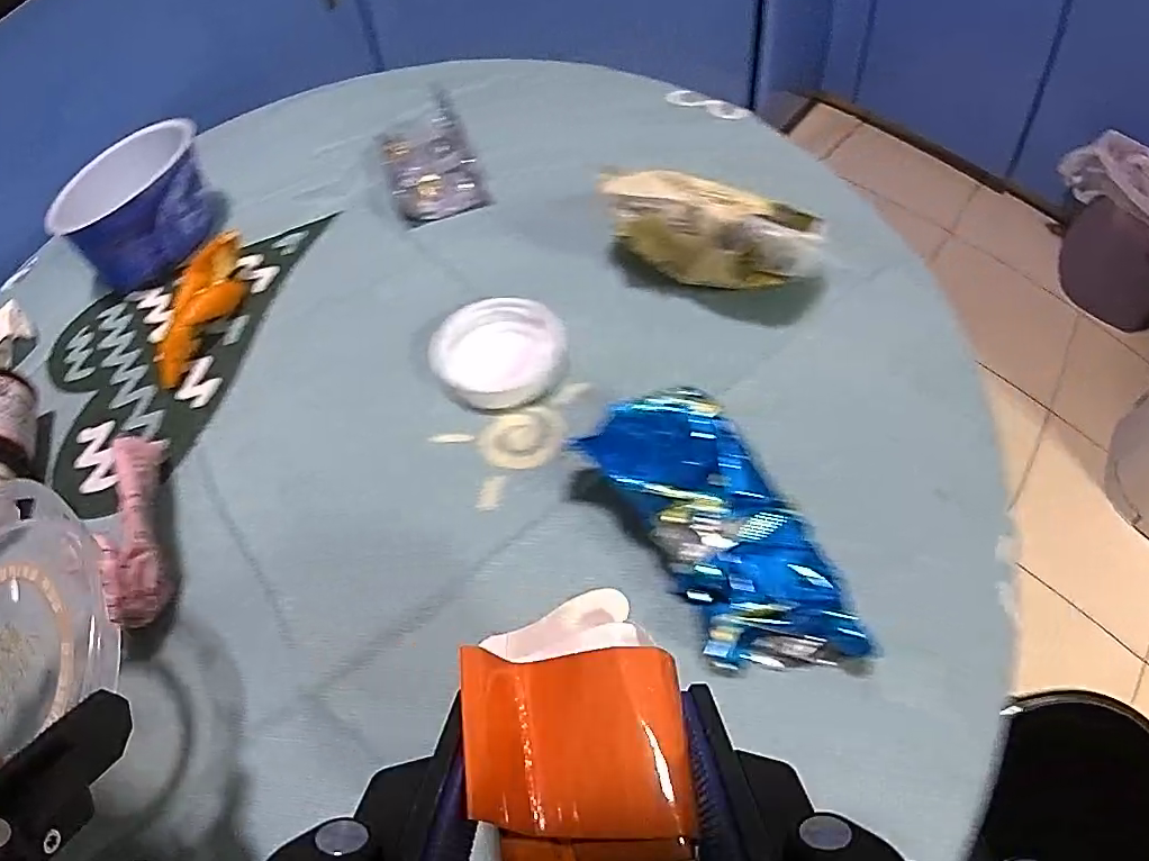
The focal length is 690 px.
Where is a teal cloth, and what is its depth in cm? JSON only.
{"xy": [342, 561], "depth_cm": 19.5}
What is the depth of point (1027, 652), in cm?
74.1
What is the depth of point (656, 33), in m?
0.74
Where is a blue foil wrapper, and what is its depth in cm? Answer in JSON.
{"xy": [741, 555], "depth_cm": 16.3}
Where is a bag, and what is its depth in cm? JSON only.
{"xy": [1116, 165], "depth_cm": 76.6}
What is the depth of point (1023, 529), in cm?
81.5
